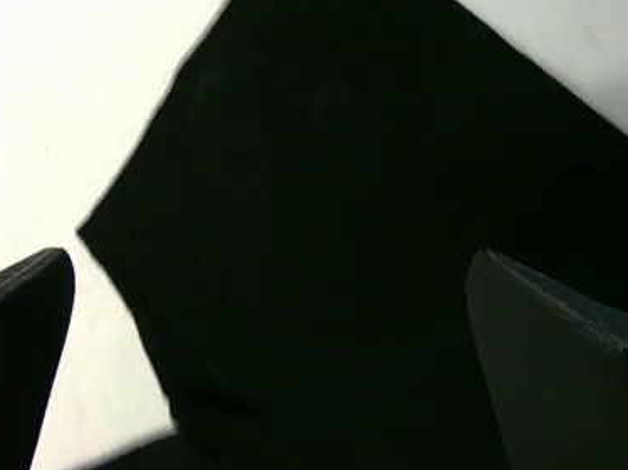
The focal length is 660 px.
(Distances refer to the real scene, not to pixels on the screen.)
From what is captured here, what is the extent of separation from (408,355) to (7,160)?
0.773 feet

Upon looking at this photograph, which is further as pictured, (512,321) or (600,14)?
(600,14)

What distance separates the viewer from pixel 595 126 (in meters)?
0.237

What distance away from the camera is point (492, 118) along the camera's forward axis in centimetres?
25.0

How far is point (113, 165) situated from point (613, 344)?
0.273m

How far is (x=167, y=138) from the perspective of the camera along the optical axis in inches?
12.04

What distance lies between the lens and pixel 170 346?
0.313 meters

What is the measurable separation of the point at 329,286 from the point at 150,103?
124 millimetres

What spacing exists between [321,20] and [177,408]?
0.189 m

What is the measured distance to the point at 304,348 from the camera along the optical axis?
0.941 ft

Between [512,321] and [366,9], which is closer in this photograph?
[512,321]

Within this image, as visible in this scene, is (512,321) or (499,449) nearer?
(512,321)

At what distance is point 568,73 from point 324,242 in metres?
0.114

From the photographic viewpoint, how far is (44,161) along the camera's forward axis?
1.108 ft

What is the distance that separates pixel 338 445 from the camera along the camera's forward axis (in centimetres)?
28.5

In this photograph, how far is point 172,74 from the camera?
30.5cm

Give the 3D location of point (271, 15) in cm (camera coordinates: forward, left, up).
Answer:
(28.2, 1.9, 9.6)

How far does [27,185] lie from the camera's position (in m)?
0.344

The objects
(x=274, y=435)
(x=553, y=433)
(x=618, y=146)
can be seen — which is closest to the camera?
(x=553, y=433)

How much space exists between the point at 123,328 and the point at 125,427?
48 millimetres

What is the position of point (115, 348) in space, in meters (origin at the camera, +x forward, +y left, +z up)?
(0.327, 0.099, -0.056)

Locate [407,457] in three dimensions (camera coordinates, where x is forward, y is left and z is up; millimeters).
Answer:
(274, -36, -88)

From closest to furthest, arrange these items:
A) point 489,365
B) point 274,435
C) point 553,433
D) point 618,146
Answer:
point 553,433
point 489,365
point 618,146
point 274,435
